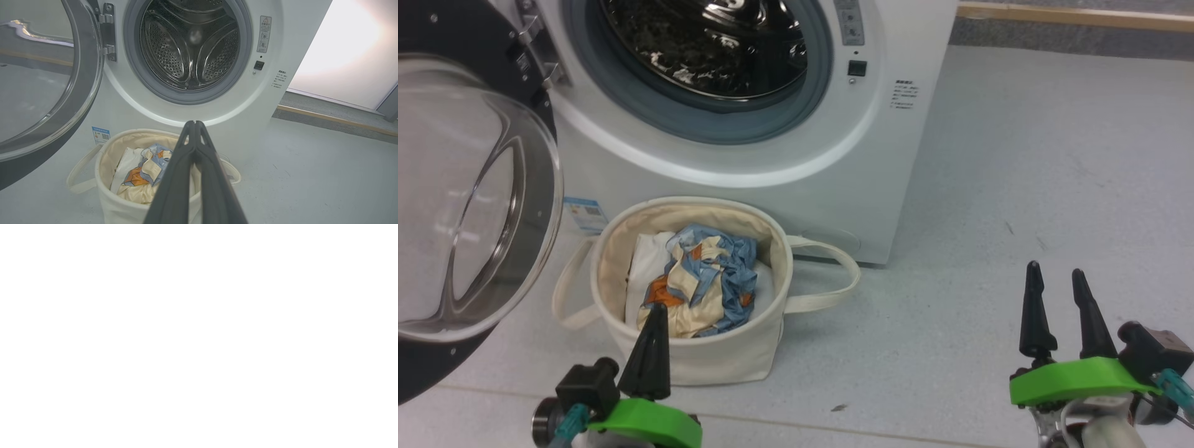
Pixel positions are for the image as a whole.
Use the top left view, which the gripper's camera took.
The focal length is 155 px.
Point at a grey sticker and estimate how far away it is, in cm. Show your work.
Location: (264, 34)
Opposite edges: (262, 52), (266, 16)
Span in the image = √((266 − 262)² + (52 − 16)²) = 36 px
True span ≈ 8.0 cm
Depth = focal length × true span ÷ span in the image = 155 × 8.0 ÷ 36 = 34.4 cm
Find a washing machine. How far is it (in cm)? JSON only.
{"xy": [249, 102], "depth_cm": 44.7}
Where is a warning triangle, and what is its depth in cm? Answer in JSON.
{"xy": [265, 19], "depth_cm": 34.6}
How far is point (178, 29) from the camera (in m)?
0.69
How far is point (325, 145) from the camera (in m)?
1.03
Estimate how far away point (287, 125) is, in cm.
116.6
